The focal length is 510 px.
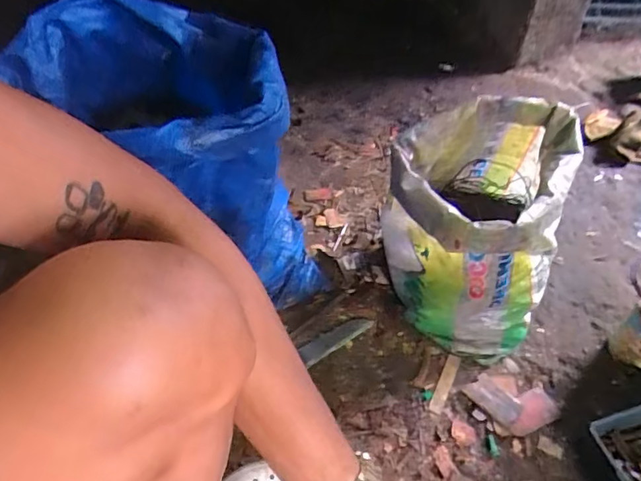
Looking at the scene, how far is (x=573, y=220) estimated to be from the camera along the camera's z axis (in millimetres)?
1043

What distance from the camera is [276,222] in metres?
0.81

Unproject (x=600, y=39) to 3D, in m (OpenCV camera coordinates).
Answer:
(0.885, -0.634, 1.612)

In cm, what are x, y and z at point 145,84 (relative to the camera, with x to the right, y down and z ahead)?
(-26.3, -23.4, 76.7)

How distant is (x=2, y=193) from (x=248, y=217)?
1.298 feet

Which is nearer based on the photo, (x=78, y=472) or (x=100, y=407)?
(x=100, y=407)

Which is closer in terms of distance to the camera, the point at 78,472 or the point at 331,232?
the point at 78,472

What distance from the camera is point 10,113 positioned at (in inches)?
10.27

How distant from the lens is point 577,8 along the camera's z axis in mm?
1337

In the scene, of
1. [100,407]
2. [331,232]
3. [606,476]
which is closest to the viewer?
[100,407]

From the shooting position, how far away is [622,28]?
5.280 feet

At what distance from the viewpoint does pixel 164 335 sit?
0.718 feet

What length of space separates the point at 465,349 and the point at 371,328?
15.7 centimetres

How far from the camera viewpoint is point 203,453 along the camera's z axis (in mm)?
286

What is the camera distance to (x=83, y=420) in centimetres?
21.0

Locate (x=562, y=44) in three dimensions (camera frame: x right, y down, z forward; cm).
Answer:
(69.0, -55.8, 145.3)

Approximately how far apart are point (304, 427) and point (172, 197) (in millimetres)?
181

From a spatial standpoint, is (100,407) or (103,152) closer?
(100,407)

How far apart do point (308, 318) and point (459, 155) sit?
1.210 ft

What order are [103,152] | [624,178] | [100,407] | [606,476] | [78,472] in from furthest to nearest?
[624,178] → [606,476] → [103,152] → [78,472] → [100,407]

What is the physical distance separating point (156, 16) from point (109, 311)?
0.60 meters

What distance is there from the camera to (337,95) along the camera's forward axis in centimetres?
139.9

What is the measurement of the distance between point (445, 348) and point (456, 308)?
0.10m
